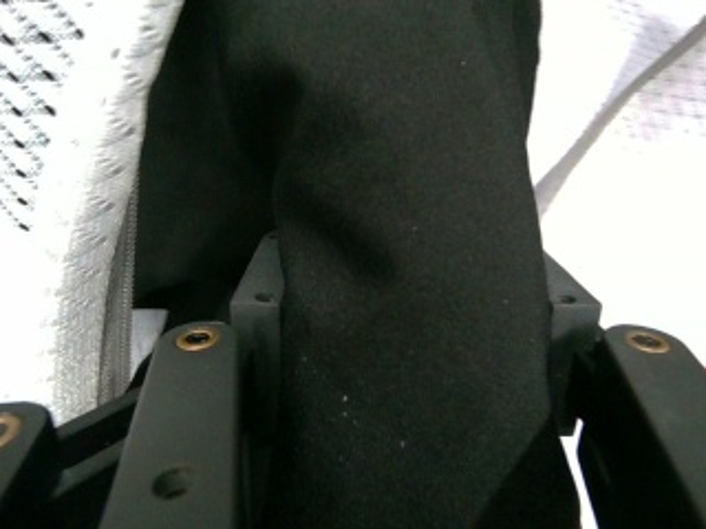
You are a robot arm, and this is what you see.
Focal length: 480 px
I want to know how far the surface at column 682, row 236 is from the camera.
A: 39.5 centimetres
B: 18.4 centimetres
B
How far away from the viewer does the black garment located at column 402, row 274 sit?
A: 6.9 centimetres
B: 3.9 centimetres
A
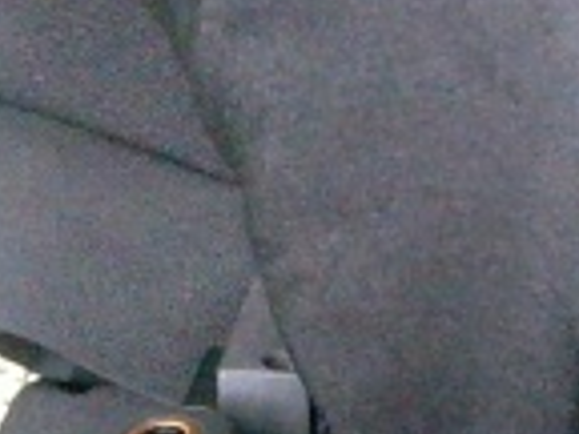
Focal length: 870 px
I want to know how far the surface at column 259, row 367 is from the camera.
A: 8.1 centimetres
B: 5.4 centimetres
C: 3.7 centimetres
A
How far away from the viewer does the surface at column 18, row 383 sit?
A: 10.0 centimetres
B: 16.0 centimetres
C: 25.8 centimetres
B
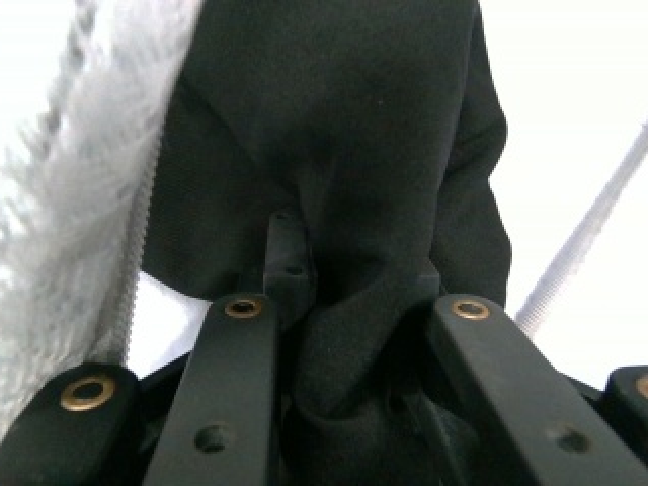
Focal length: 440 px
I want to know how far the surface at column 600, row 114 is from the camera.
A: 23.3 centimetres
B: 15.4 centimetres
B
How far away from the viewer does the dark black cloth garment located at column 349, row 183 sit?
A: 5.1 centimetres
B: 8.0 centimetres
B
